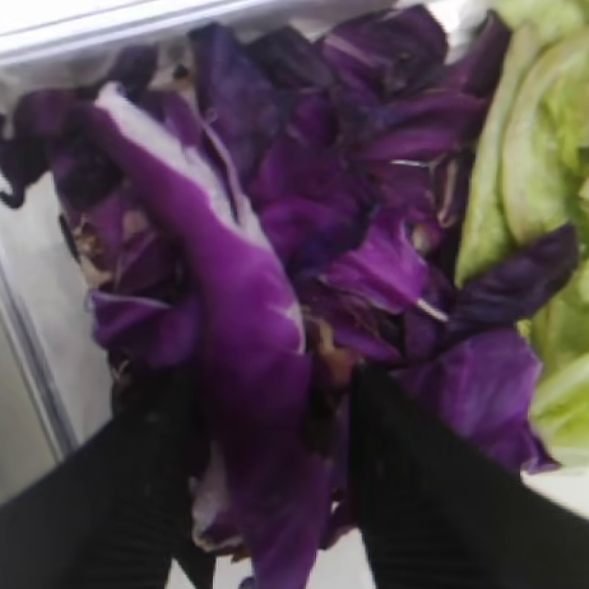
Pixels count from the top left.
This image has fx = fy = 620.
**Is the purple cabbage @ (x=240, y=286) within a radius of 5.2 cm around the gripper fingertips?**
Yes

